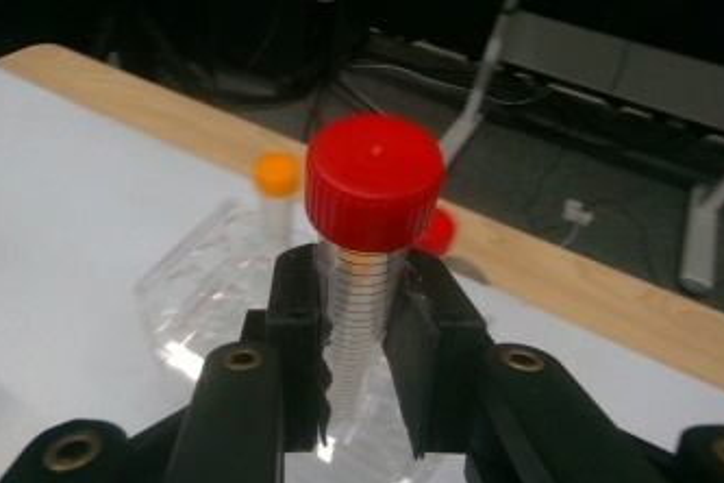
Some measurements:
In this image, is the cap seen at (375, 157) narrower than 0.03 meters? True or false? True
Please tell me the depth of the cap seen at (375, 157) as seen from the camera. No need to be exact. 6 centimeters
